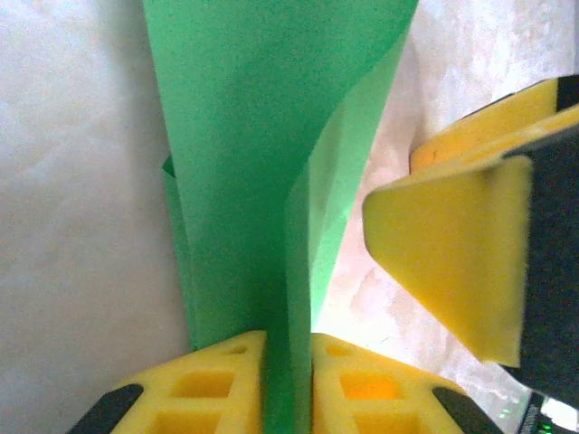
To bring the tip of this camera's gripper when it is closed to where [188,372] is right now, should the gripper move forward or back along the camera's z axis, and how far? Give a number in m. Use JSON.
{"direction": "back", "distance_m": 0.024}

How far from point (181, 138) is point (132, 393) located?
50 mm

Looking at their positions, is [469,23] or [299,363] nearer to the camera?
[299,363]

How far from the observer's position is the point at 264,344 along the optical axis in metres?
0.085

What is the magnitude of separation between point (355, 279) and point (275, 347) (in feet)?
0.153

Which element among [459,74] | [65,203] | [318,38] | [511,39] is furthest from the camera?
[511,39]

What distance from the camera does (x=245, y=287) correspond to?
0.292ft

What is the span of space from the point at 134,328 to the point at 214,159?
4.0cm

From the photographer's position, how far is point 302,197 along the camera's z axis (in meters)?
0.097

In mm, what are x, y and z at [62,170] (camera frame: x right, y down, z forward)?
(-40, -9, 64)

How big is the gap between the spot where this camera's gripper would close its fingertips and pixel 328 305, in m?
0.030

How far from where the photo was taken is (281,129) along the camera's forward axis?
3.61 inches

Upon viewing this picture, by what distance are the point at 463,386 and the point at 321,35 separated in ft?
0.707

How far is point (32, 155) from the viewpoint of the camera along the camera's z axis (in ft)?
0.199

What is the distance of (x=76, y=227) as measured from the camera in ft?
0.217

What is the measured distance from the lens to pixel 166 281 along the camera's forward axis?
0.260 ft

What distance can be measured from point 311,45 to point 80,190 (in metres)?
0.070

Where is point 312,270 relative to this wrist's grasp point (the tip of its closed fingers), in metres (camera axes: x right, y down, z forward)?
(0.008, -0.018, 0.017)

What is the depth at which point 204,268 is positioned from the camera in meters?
0.082

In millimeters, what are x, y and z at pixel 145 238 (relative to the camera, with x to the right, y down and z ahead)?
(-29, 4, 75)

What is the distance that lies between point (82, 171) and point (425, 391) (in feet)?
0.243

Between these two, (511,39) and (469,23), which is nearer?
(469,23)

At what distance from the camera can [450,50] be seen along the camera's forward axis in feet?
0.567

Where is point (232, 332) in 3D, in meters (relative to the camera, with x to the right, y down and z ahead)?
(-0.013, 0.028, 0.088)

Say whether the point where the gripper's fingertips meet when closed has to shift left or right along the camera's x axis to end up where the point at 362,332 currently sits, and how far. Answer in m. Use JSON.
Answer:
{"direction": "right", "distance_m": 0.029}

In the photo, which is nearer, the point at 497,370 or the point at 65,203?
the point at 65,203

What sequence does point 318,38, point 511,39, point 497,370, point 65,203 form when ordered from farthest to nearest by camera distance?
point 497,370 > point 511,39 > point 318,38 > point 65,203
